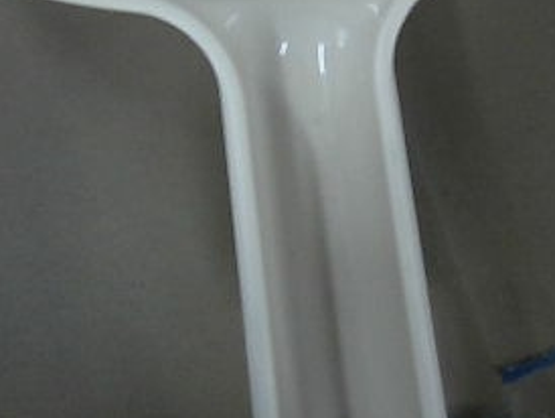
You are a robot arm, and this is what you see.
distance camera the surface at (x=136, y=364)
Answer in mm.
about 232 millimeters
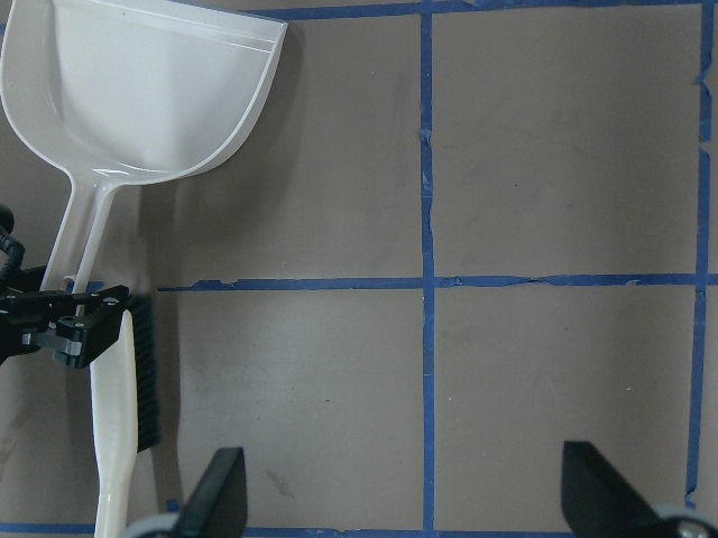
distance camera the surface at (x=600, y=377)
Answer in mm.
about 467 millimeters
